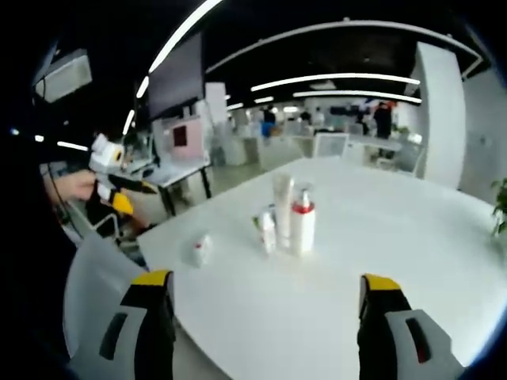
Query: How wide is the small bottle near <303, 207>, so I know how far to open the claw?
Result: Best guess: 5.0 centimetres.
